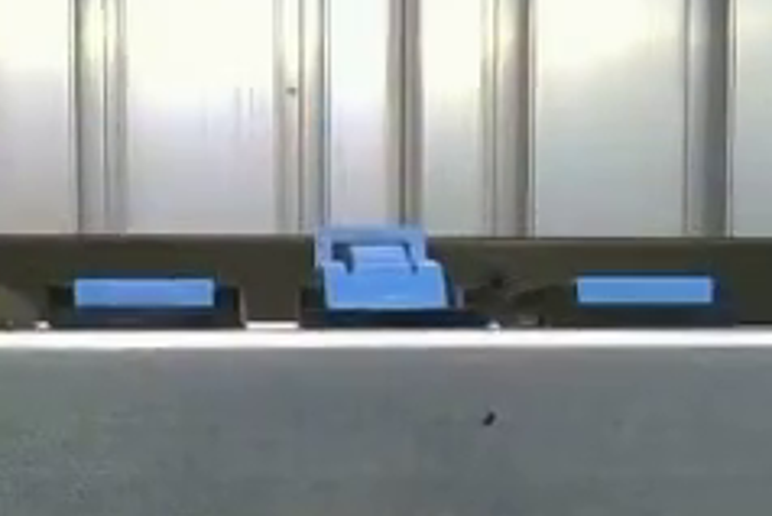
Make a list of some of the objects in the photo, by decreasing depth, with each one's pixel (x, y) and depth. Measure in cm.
blue plastic latch: [358, 267], 11.9 cm
blue plastic latch: [588, 290], 10.7 cm
blue plastic latch: [141, 293], 10.5 cm

